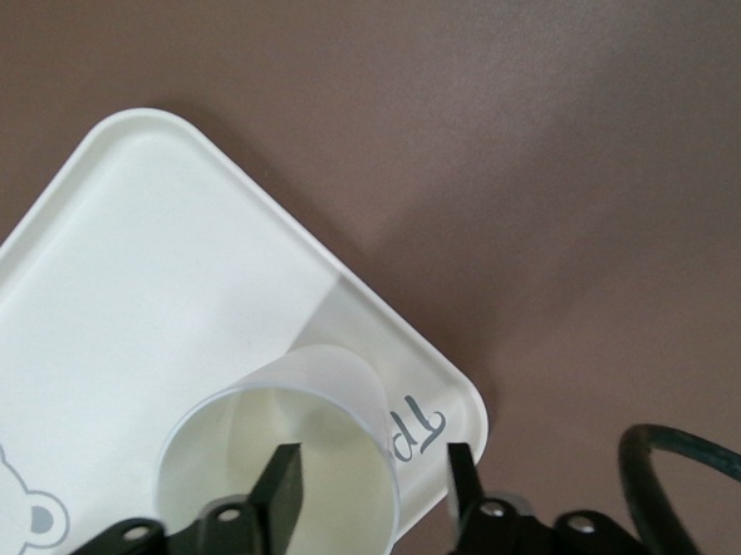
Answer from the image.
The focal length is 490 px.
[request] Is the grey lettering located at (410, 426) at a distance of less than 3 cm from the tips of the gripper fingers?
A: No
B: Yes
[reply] A
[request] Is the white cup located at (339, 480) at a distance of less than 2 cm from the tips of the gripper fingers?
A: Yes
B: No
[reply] B
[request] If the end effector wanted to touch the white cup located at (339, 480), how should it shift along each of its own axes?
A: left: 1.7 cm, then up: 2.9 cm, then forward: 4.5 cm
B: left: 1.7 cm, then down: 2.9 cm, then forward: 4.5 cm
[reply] B
